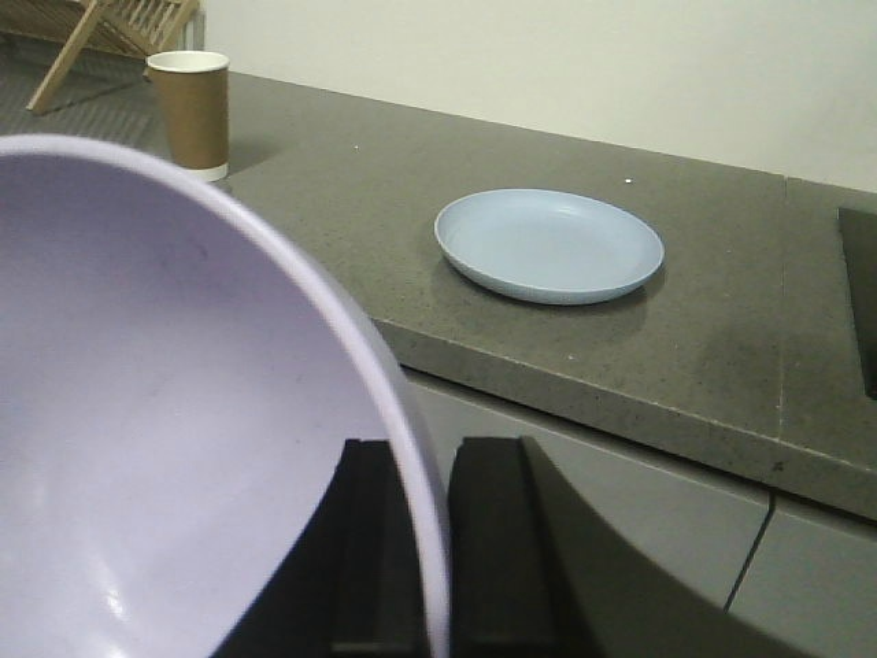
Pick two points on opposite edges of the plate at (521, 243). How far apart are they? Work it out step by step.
Real span ~ 21.7 cm
Edge pixels: (435, 233), (661, 261)
Apparent span = sqrt((661 - 435)**2 + (261 - 233)**2) = 228 px
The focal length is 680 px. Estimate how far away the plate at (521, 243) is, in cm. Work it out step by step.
Depth = focal length * real span / apparent span = 680 * 21.7 / 228 = 64.7 cm
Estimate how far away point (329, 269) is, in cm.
64.8
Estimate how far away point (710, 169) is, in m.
0.954
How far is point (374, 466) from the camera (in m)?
0.104
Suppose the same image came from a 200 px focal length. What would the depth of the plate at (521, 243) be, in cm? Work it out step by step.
Depth = focal length * real span / apparent span = 200 * 21.7 / 228 = 19.0 cm
